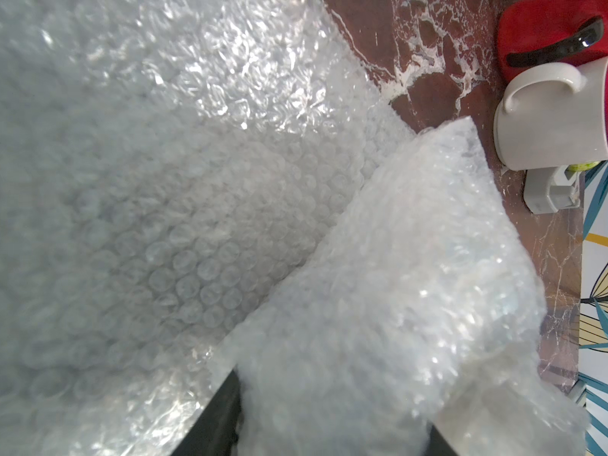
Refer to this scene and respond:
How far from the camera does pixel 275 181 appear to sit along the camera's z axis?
0.137 m

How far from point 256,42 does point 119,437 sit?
0.175 metres

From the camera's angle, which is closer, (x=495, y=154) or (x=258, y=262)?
(x=258, y=262)

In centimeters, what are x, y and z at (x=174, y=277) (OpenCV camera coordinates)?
(-5.7, 2.1, 11.5)

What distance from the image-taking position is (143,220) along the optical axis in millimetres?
107

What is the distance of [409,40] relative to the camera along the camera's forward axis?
0.645 feet

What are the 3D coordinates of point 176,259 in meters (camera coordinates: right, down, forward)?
(-0.057, 0.013, 0.115)

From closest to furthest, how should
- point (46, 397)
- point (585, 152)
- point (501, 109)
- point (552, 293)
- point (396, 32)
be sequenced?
point (46, 397) < point (396, 32) < point (585, 152) < point (501, 109) < point (552, 293)

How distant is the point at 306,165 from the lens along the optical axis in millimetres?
146

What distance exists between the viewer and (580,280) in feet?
1.630

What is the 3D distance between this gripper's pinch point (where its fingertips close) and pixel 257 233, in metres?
0.066

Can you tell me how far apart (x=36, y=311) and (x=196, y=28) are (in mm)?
122

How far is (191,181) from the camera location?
0.116 m

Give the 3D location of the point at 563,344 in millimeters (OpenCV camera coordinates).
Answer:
(468, 197, 446)

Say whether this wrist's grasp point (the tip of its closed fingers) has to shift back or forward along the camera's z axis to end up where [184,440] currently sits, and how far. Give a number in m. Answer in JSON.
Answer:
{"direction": "back", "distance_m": 0.033}

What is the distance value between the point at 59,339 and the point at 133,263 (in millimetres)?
34

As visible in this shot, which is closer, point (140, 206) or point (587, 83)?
point (140, 206)

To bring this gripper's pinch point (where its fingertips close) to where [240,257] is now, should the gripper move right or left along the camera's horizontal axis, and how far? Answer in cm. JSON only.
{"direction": "left", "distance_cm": 3.4}

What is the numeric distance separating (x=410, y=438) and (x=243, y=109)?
5.24 inches

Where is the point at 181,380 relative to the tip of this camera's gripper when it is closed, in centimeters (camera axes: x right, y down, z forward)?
(-5.8, 1.6, 2.3)

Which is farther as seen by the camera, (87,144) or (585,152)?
(585,152)

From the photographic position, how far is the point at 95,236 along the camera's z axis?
0.327 feet

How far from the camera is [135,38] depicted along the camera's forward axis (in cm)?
10.2

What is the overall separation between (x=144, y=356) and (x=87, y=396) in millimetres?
21

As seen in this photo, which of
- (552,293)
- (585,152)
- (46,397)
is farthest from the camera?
(552,293)

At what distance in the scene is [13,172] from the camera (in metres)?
0.087

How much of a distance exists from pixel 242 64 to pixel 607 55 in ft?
1.031
